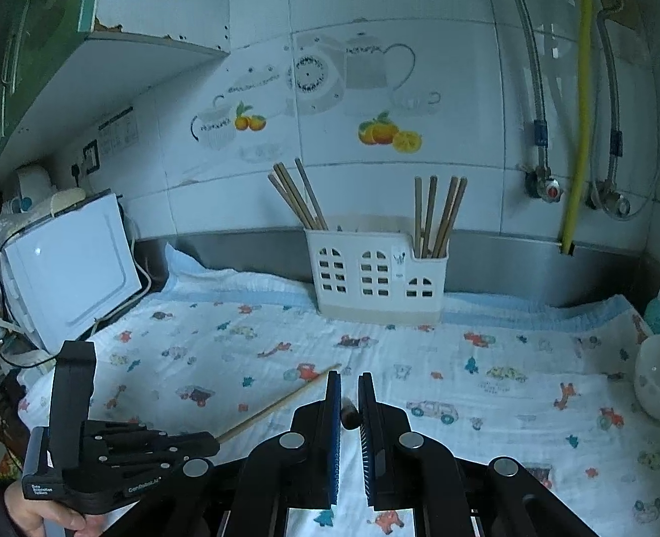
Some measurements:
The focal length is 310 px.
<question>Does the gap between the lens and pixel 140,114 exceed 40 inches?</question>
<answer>No.</answer>
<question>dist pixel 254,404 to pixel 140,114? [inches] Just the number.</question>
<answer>26.1</answer>
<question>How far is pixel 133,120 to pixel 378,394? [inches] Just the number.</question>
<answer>29.7</answer>
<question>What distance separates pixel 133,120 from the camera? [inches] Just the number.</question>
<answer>21.9</answer>
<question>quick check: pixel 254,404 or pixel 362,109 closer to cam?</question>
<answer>pixel 254,404</answer>
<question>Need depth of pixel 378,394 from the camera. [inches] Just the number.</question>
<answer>12.3</answer>
